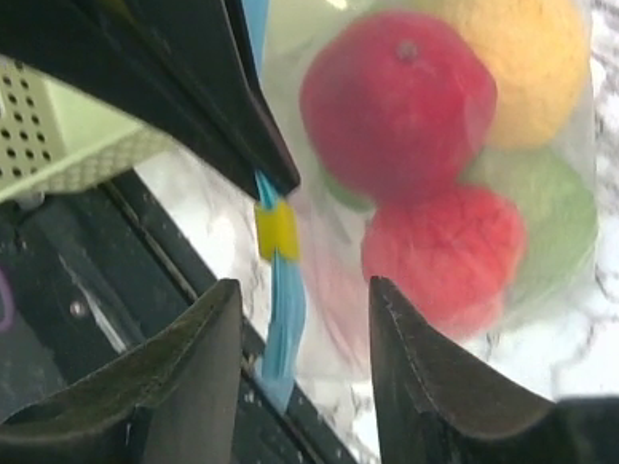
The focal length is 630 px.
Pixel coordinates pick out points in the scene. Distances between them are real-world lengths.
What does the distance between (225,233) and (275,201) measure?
0.287 m

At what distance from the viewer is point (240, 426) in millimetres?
445

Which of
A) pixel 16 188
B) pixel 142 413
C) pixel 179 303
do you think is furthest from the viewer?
pixel 179 303

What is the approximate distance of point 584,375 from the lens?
360 millimetres

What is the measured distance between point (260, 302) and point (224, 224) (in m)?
0.060

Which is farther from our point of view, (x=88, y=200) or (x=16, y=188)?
(x=88, y=200)

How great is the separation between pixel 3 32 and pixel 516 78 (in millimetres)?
195

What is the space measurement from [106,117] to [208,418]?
404 mm

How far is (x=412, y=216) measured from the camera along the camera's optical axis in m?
0.244

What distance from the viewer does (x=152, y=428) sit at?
75mm

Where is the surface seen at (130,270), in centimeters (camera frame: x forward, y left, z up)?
(47.2, 13.3, -2.8)

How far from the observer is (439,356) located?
97 millimetres

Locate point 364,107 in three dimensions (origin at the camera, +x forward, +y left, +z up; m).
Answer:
(0.220, -0.020, 0.044)

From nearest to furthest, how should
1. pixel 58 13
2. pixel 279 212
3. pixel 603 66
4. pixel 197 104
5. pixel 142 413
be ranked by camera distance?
pixel 142 413 → pixel 58 13 → pixel 197 104 → pixel 279 212 → pixel 603 66

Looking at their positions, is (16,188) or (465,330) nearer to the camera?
(465,330)

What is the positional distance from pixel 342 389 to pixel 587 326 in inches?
6.22

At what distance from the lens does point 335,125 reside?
0.226m

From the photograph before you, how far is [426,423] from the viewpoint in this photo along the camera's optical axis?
0.225ft

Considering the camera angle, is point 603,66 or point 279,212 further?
point 603,66

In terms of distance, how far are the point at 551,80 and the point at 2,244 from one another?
0.443 metres

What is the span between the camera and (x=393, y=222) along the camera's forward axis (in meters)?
0.247

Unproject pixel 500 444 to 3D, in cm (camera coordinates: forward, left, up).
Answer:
(4.6, -1.4, -1.5)

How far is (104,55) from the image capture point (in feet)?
0.379
